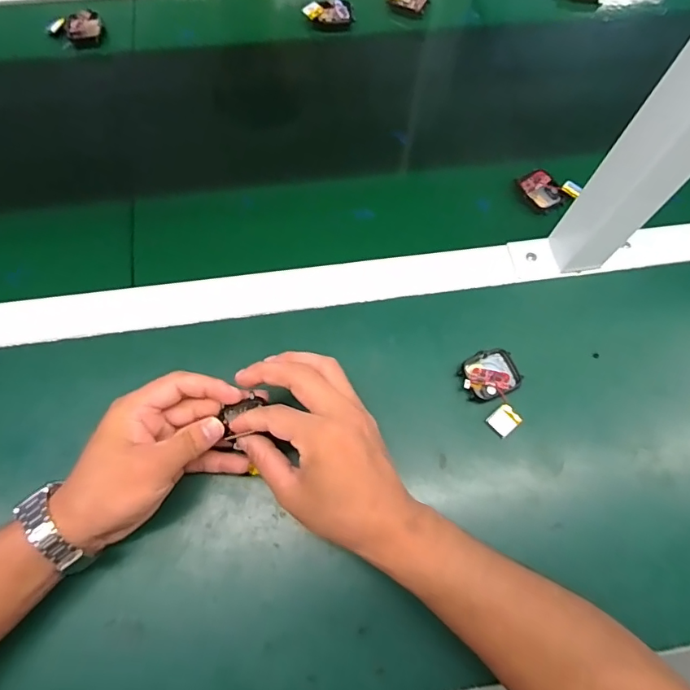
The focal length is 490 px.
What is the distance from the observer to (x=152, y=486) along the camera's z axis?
1.027 ft

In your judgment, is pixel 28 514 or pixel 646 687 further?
pixel 28 514

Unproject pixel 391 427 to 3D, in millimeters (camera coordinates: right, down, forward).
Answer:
(38, 68, 403)

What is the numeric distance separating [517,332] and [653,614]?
0.226m

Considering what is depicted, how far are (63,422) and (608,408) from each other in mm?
435

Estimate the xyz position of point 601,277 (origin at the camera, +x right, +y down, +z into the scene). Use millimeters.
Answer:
(234, -62, 447)

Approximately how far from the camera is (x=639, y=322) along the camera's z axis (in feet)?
1.450

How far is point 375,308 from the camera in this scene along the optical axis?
43.2 centimetres

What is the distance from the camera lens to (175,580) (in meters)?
0.346

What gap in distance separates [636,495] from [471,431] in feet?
0.433

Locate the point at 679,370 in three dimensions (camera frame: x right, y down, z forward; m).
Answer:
(0.289, 0.022, 0.424)

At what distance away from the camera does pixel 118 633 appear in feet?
1.093

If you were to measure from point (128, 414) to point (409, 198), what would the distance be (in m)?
0.329

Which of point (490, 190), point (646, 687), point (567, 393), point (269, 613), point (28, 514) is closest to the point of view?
point (646, 687)

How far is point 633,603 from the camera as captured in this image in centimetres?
34.9

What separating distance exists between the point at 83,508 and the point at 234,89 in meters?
0.604

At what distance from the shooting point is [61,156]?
592mm

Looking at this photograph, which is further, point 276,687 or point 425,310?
point 425,310

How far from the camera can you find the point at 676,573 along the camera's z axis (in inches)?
14.10

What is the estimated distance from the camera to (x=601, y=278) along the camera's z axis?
447 millimetres

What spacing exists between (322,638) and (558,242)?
1.237 feet

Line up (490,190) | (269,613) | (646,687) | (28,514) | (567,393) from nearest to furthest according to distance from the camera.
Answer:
(646,687)
(28,514)
(269,613)
(567,393)
(490,190)
